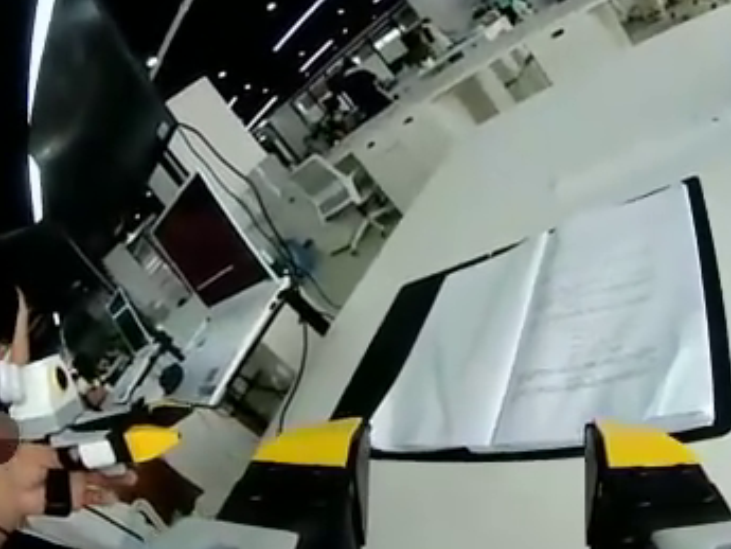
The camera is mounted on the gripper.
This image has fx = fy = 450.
Question: Give me the depth of the folder near (566, 321). Reply in plain English.
Answer: Maybe 38.7 centimetres.

Question: The spot at pixel (475, 427) is how far from the camera? Reply in plain English.
Answer: The camera is 37.7 centimetres from the spot at pixel (475, 427).

Question: how far is it the folder near (566, 321) to the spot at pixel (539, 251)
Reply in plain English.
Answer: I get 14.2 centimetres.

Question: What is the true 3D distance from the spot at pixel (248, 249) to the spot at pixel (475, 427)? Reply in plain English.
Answer: Roughly 50.0 centimetres in a straight line.

Question: Where along the depth axis is the spot at pixel (236, 147), counting from the camera? Reply in plain English.
Answer: Around 456.4 centimetres.

Question: Not the pixel distance, the real one: how far is the spot at pixel (482, 446) from the spot at pixel (676, 1)? Reply in plain English.
Answer: Around 465.9 centimetres.

